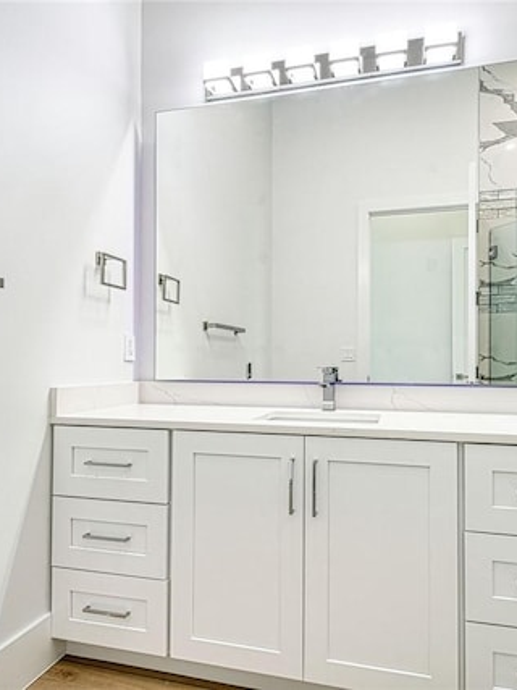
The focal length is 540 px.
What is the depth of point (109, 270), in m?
2.033
